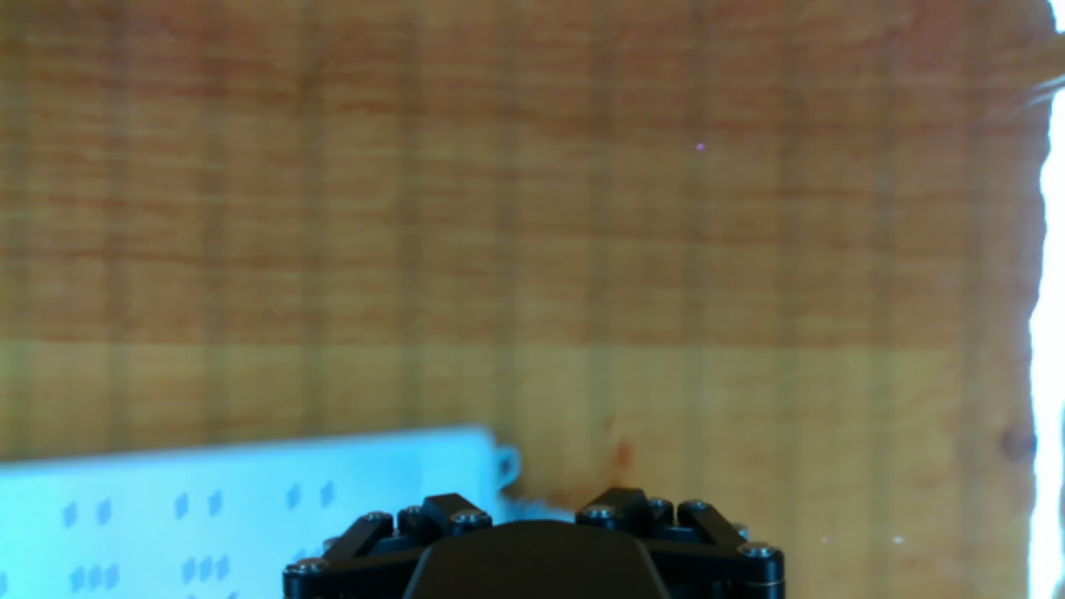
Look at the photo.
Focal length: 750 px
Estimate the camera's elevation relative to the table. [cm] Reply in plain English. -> It's 31.6 cm up.
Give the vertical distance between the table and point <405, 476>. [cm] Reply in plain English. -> Its height is 2.7 cm.
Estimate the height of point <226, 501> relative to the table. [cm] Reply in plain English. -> It's 2.9 cm up.
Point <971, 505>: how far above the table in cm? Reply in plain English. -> Its height is 0.0 cm.
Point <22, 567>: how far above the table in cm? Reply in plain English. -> It's 3.0 cm up.
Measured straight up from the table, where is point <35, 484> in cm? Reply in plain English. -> It's 2.9 cm up.
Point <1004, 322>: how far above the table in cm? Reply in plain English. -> Its height is 0.0 cm.
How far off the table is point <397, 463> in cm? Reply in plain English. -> Its height is 2.6 cm.
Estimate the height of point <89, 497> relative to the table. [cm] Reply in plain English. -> Its height is 2.9 cm.
